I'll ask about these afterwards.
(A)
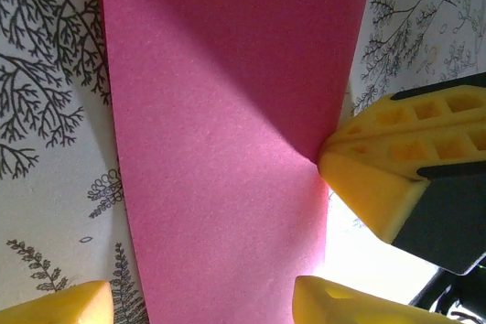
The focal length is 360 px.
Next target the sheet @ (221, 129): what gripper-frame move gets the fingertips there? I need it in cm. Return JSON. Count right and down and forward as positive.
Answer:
{"right_cm": 0.6, "down_cm": -3.4, "forward_cm": 3.3}
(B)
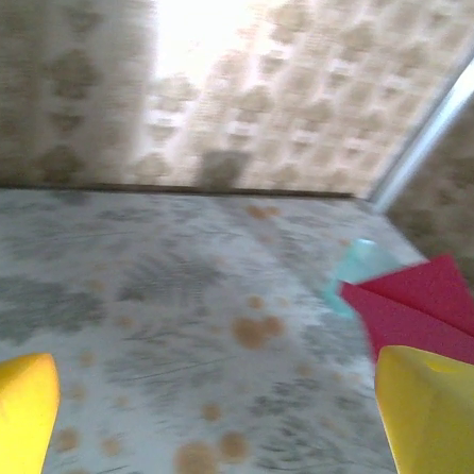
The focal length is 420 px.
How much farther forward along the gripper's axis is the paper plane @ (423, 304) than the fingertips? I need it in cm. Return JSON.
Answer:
{"result_cm": 15.2}
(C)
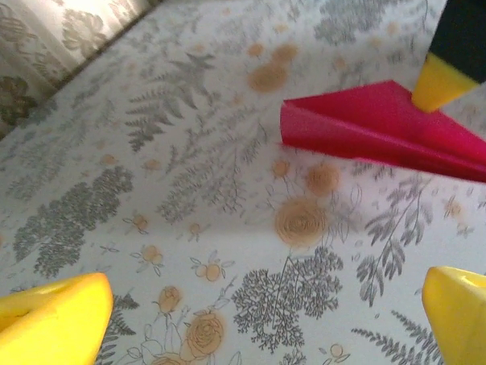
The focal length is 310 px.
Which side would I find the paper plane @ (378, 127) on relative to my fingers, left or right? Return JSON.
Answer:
{"result": "right"}
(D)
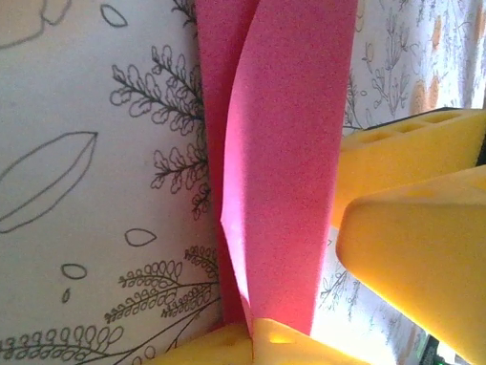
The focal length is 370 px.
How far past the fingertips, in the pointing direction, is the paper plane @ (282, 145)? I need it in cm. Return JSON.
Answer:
{"result_cm": 1.7}
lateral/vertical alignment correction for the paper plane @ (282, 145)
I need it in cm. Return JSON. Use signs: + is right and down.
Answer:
{"right_cm": 0.7, "down_cm": -4.5}
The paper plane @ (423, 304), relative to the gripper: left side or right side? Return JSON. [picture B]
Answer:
{"result": "right"}
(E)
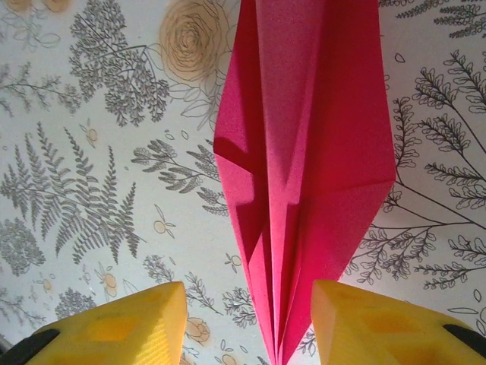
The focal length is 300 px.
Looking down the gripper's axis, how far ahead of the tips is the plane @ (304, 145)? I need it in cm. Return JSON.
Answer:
{"result_cm": 2.6}
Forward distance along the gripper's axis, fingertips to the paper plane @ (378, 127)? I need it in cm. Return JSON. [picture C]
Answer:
{"result_cm": 13.7}
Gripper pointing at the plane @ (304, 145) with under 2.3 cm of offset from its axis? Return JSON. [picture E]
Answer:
{"result": false}
